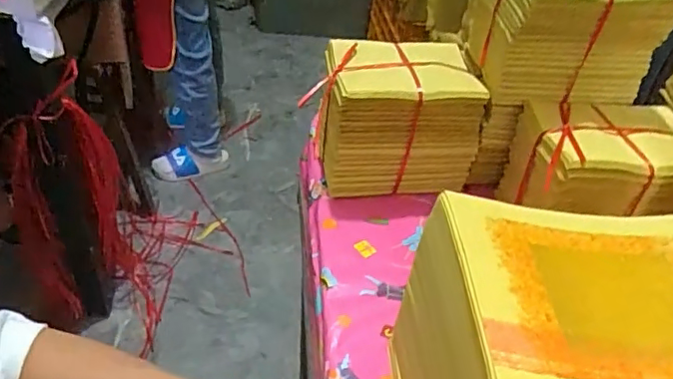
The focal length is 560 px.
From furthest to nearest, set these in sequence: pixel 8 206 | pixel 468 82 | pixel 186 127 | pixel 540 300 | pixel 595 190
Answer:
pixel 186 127 > pixel 8 206 > pixel 468 82 > pixel 595 190 > pixel 540 300

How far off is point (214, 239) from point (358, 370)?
1153 millimetres

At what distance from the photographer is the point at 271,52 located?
2.385 metres

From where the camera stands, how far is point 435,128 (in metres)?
0.603

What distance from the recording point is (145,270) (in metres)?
1.447

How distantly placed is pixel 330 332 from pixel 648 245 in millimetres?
271

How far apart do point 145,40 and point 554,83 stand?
3.985ft

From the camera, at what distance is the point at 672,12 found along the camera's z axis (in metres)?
0.525

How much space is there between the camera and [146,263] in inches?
58.06

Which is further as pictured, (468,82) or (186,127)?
(186,127)

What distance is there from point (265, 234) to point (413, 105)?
1.114m

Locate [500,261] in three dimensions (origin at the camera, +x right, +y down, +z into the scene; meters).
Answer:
(0.104, 0.046, 0.355)

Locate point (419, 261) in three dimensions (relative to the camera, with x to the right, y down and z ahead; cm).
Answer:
(6.1, 5.3, 40.6)

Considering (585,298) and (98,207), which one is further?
(98,207)

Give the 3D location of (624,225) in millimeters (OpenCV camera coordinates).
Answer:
(214, 27, 414)

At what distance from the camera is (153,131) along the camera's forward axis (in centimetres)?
189.9

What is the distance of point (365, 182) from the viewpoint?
0.630m

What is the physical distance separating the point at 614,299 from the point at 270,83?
1.862 meters

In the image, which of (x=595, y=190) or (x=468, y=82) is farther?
(x=468, y=82)

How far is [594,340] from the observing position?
327 mm

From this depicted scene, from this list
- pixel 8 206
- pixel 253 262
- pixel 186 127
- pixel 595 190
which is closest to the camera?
pixel 595 190

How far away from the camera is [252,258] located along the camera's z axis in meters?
1.555

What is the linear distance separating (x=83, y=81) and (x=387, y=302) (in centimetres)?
129.6
